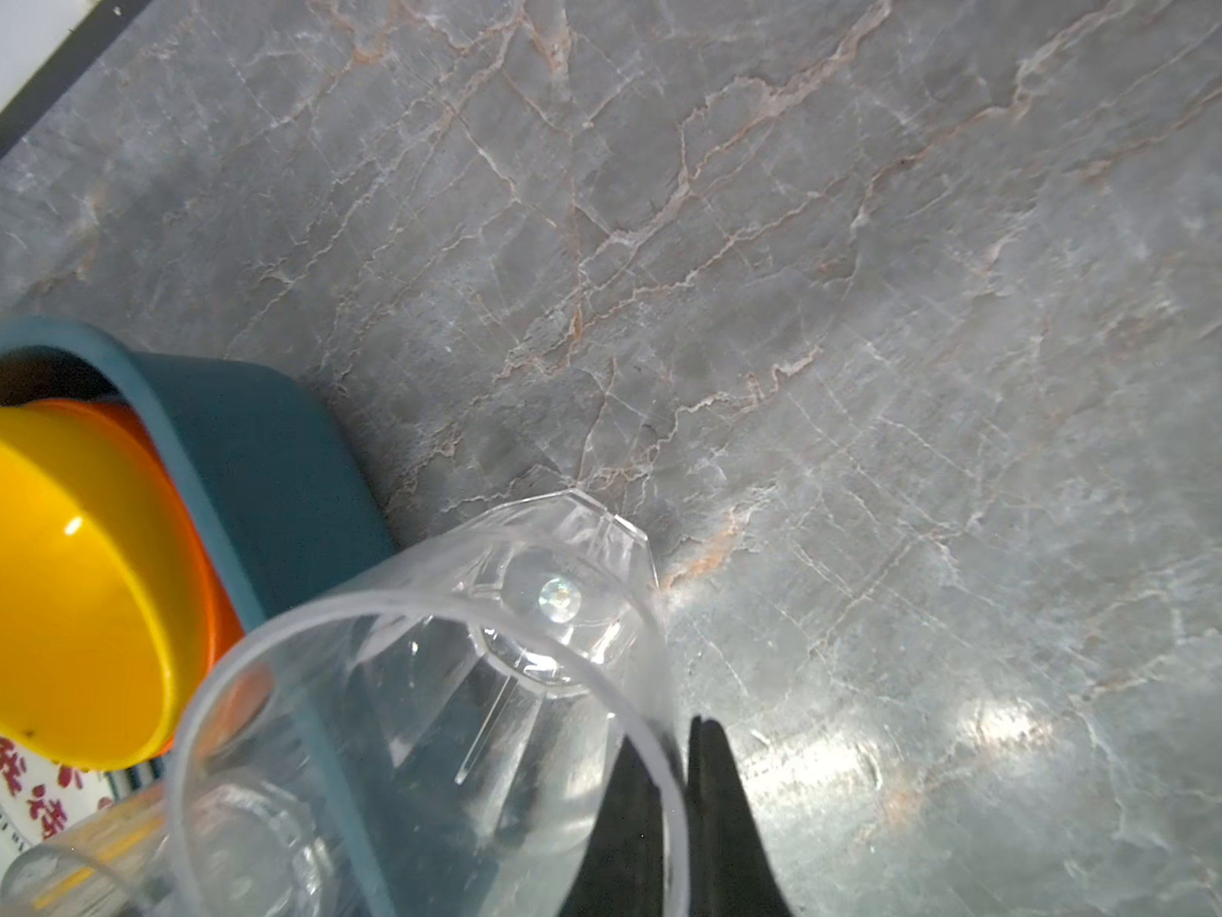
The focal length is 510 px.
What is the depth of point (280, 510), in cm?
15.4
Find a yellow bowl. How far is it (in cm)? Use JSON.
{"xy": [78, 584], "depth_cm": 18.2}
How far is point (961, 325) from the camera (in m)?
0.150
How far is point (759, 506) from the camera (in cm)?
17.1
